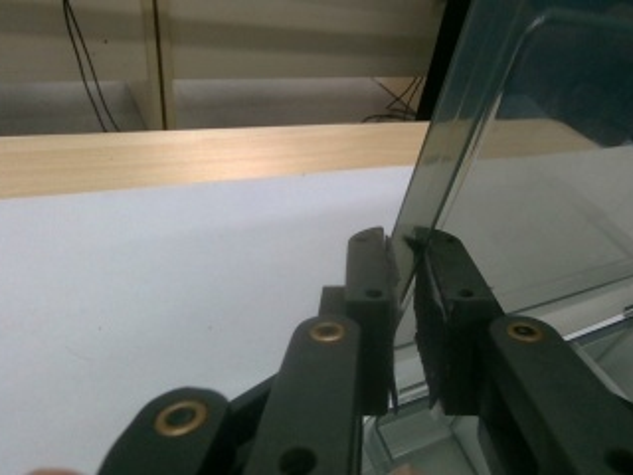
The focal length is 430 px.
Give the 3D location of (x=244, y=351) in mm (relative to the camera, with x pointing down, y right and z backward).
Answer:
(50, -31, -192)

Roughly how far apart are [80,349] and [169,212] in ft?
0.296

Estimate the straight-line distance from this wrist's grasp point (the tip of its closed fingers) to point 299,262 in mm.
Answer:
128

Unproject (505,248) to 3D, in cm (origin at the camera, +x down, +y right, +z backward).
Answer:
(0.4, 6.9, -15.0)

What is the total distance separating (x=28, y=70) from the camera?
3.823 feet

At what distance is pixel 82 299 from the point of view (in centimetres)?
20.0

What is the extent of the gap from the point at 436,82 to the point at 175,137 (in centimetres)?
106.5

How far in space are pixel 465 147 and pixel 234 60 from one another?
4.796ft

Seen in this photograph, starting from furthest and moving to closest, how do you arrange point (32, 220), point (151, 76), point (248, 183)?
point (151, 76) > point (248, 183) > point (32, 220)

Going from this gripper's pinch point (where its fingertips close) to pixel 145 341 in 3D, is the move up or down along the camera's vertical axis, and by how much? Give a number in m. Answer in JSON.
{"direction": "down", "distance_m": 0.036}

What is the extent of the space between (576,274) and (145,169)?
0.908ft

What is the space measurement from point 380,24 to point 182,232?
1.557 meters

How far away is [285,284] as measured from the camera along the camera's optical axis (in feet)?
0.734

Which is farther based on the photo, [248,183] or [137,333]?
[248,183]

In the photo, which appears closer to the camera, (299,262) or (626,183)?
(626,183)

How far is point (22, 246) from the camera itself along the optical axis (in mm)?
218

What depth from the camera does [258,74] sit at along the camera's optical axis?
147.1 cm

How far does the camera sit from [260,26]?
1.371 metres

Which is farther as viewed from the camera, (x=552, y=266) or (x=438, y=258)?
(x=552, y=266)

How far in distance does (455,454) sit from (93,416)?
13.8 centimetres

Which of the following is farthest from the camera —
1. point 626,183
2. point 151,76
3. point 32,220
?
point 151,76

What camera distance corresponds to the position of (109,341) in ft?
0.613

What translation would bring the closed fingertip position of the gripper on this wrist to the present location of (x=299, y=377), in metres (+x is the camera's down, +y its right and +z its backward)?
(0.012, -0.023, 0.051)

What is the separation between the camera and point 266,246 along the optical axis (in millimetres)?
242

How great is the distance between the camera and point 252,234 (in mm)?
248

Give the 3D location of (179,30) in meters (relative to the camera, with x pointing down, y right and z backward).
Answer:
(-0.598, -0.393, -1.280)

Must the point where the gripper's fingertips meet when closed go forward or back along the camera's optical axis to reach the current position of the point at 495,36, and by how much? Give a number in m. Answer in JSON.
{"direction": "back", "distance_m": 0.041}
